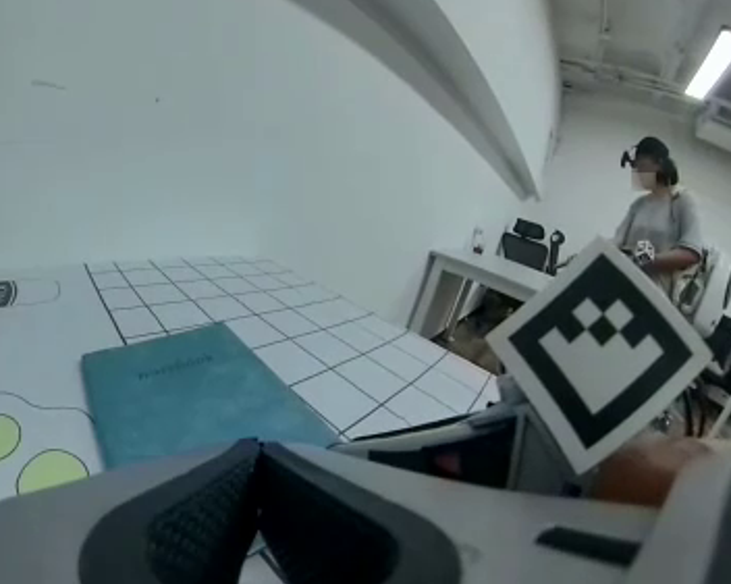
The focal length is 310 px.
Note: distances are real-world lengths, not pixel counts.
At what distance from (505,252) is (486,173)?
4.766ft

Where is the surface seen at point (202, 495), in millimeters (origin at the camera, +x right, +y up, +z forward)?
(-36, -52, 62)

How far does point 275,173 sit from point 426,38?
0.748 meters

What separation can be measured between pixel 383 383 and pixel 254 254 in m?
0.472

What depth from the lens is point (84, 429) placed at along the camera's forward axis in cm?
14.8

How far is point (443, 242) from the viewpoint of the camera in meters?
1.762

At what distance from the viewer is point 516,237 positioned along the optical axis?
326.7 cm

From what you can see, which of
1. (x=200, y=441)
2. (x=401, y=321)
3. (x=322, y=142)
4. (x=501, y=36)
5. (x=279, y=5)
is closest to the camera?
(x=200, y=441)

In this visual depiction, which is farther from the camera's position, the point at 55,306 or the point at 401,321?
the point at 401,321

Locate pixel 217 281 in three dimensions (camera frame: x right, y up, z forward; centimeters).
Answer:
(-23.9, 1.7, 47.1)

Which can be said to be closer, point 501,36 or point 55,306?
point 55,306

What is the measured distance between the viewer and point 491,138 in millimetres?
1899

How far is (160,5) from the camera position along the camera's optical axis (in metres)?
0.316

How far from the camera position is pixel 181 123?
430 millimetres

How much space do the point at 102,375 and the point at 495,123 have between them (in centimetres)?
202.9

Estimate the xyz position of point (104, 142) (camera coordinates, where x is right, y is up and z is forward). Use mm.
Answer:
(-376, 237, 334)

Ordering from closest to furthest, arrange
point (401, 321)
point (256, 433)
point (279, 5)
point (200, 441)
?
point (200, 441)
point (256, 433)
point (279, 5)
point (401, 321)

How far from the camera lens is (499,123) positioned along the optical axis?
1.658m

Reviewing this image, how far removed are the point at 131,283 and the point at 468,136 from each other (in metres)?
1.680

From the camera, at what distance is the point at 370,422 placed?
28.1 centimetres

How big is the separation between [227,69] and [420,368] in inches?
23.37

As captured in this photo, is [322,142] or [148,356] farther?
[322,142]

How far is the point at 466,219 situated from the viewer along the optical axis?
1986mm
